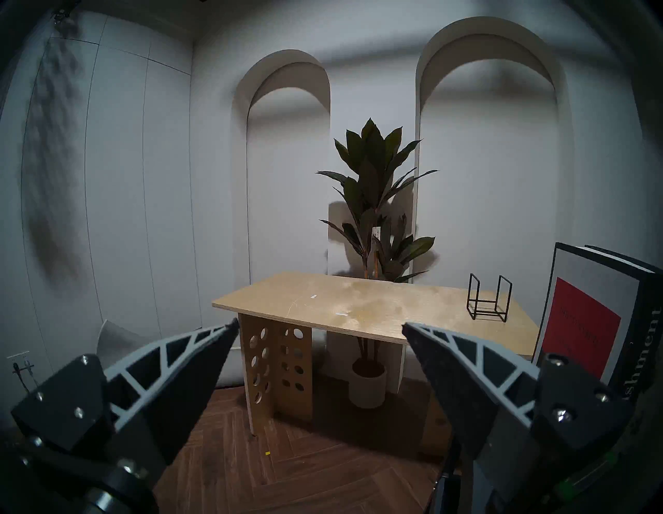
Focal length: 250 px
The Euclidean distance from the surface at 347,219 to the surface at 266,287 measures 2.1 feet.
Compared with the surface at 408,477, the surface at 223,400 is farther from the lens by 1.5 feet.
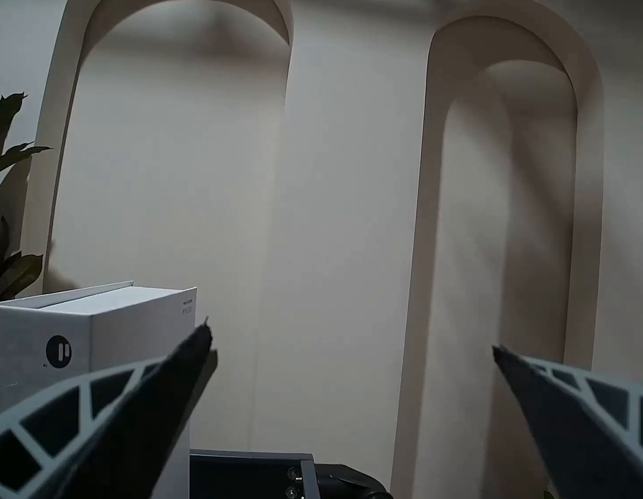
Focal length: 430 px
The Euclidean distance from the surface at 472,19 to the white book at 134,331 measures 6.7 feet.
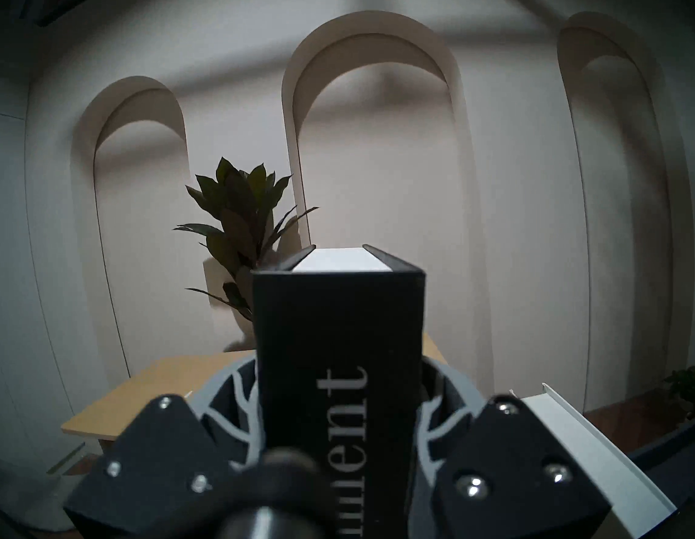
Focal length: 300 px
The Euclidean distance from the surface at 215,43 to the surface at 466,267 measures 5.5 feet.
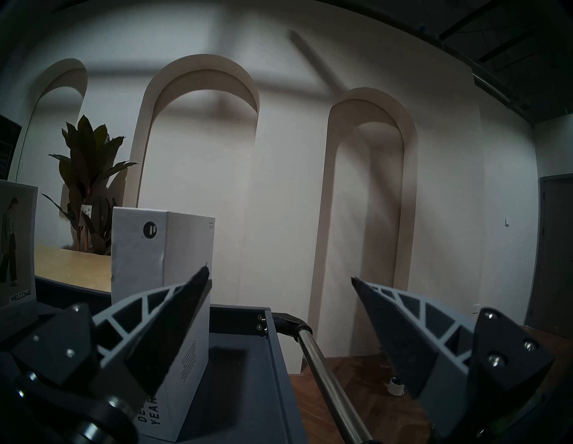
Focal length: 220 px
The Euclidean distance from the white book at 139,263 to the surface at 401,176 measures 7.0 feet.
